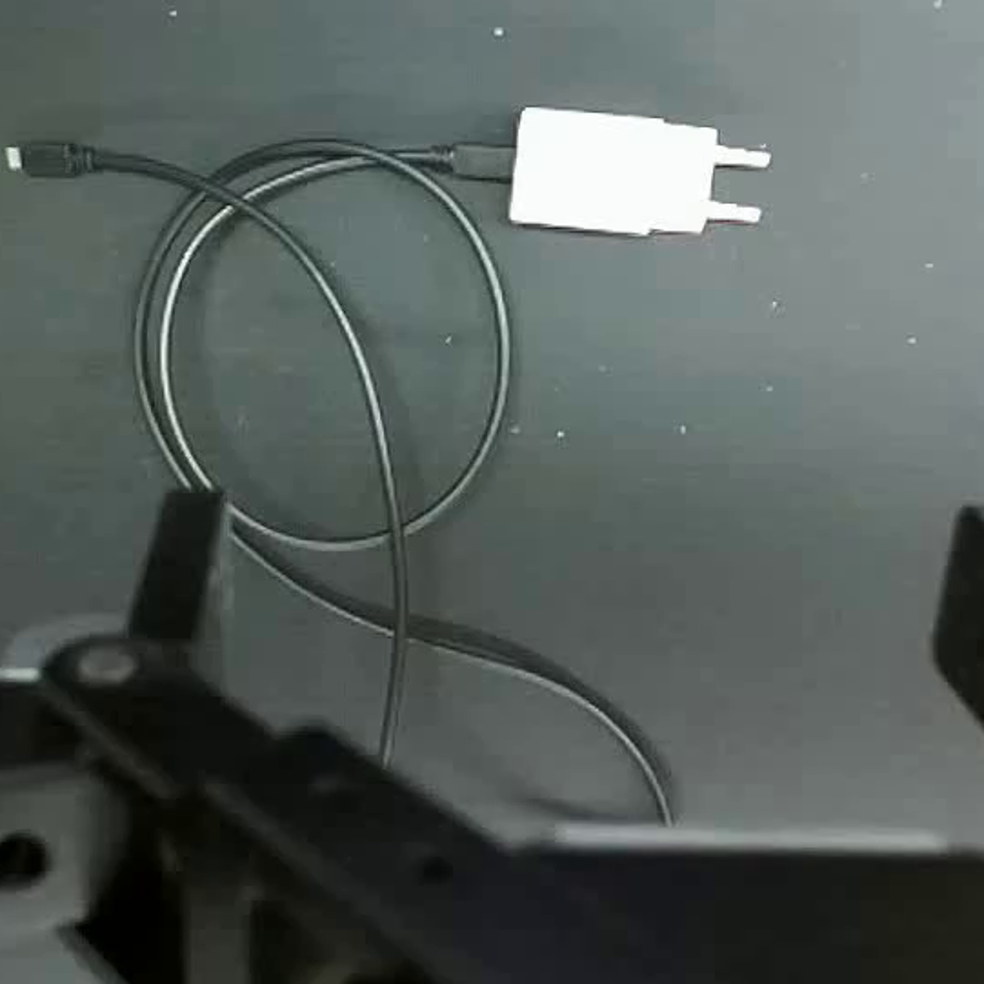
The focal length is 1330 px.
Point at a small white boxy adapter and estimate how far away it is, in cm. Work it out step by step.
Pixel: (615, 170)
Opposite edges: (635, 233), (645, 117)
Span in pixels = sqrt((645 - 635)^2 + (233 - 117)^2) = 116 px
Actual span: about 4.0 cm
Distance from the camera = focal length * actual span / span in pixels = 1330 * 4.0 / 116 = 45.9 cm
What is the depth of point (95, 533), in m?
0.571
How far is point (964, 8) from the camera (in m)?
0.438
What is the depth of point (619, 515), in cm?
51.8
